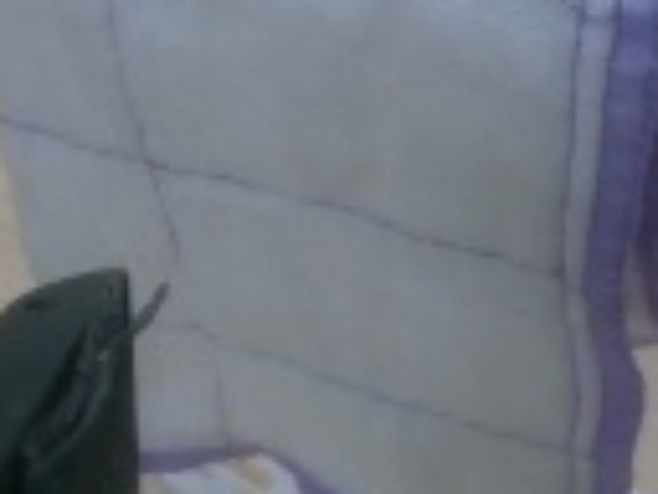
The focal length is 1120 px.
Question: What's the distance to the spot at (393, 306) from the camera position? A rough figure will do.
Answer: 19 cm

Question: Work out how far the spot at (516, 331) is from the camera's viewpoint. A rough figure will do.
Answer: 18 cm

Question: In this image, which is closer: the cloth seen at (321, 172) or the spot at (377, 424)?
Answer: the cloth seen at (321, 172)

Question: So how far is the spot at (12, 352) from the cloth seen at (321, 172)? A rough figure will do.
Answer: 10 cm

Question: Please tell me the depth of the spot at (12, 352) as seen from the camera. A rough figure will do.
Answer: 8 cm

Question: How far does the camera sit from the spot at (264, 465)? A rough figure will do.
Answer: 31 cm

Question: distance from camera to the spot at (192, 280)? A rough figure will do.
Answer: 22 cm

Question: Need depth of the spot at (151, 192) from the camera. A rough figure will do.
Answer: 21 cm

